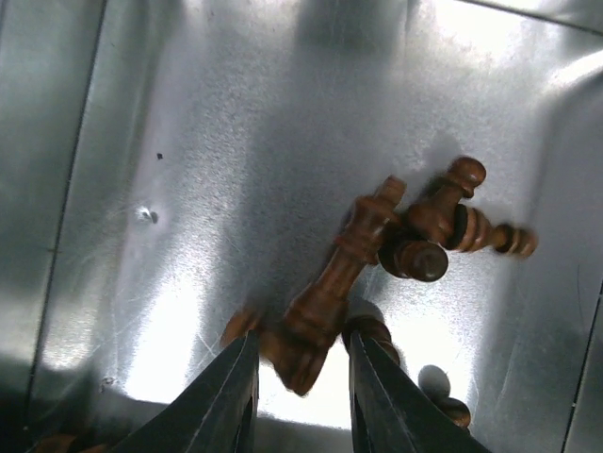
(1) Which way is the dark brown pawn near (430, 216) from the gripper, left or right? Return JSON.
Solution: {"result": "right"}
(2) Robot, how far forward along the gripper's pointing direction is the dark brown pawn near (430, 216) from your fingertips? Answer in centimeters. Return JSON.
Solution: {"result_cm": 3.1}
